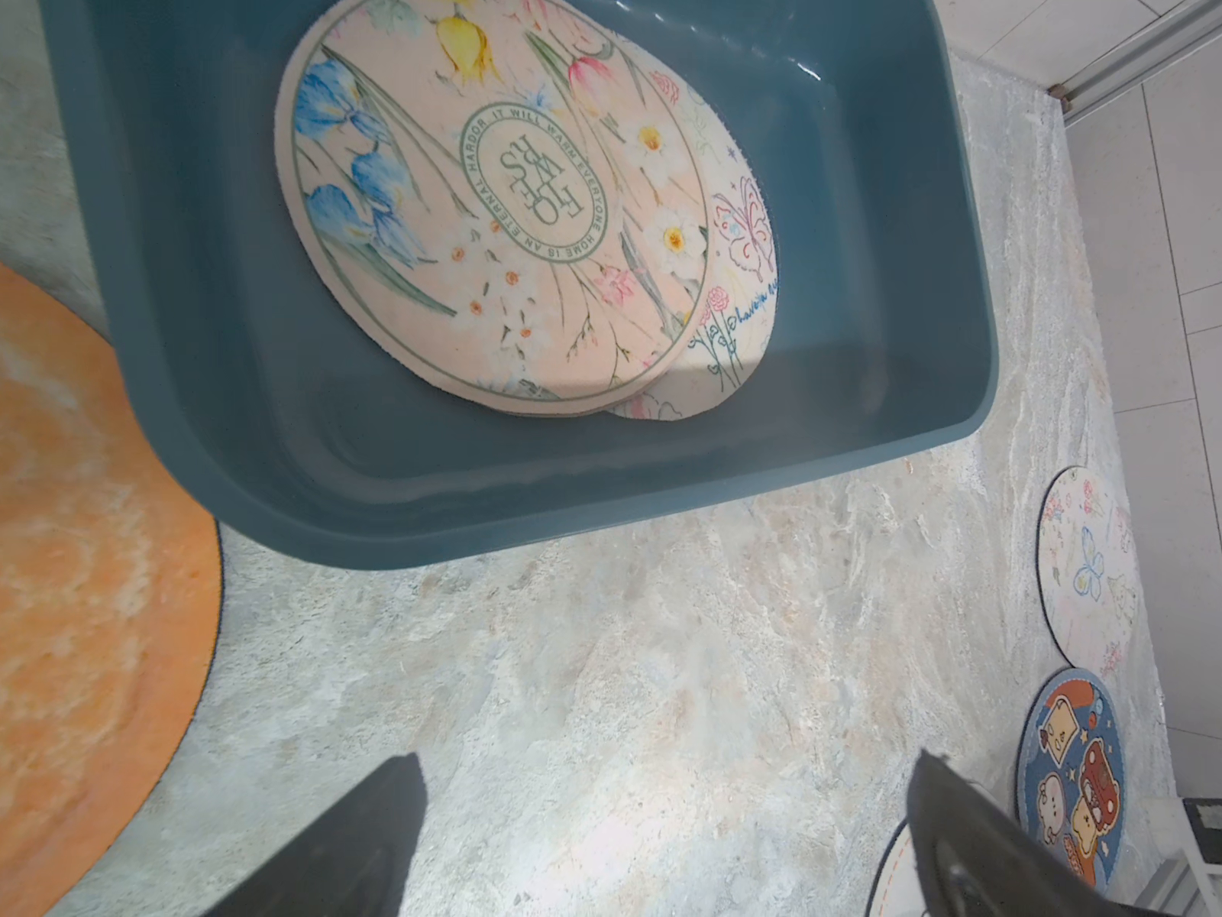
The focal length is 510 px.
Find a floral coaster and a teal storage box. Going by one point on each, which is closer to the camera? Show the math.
Floral coaster: at (510, 208), depth ≈ 20.5 cm
Teal storage box: at (974, 238), depth ≈ 27.1 cm
Comparison: 20.5 < 27.1
Answer: floral coaster
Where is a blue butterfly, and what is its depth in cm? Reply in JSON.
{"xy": [1084, 571], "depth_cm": 44.9}
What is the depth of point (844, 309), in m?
0.315
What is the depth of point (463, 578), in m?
0.200
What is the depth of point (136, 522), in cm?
15.3
